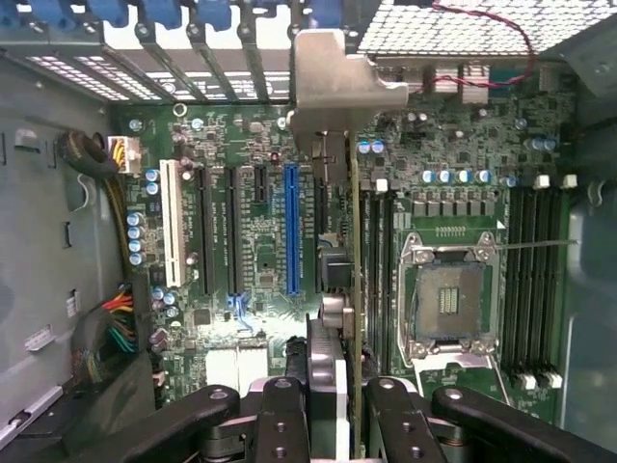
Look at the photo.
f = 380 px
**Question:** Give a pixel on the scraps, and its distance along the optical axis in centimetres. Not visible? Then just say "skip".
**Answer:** skip

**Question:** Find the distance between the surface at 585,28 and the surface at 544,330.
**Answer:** ~20.4 centimetres.

